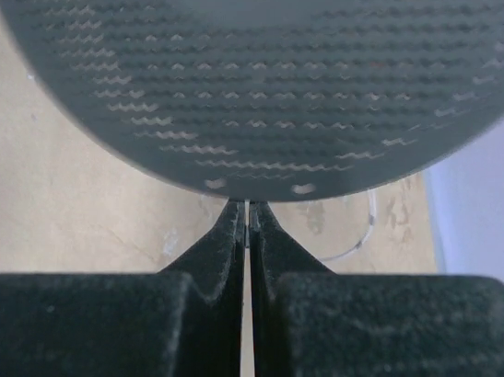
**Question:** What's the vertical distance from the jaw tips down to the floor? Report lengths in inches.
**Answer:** 8.5 inches

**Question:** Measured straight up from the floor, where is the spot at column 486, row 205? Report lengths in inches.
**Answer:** 2.2 inches

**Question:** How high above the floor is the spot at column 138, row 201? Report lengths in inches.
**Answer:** 0.0 inches

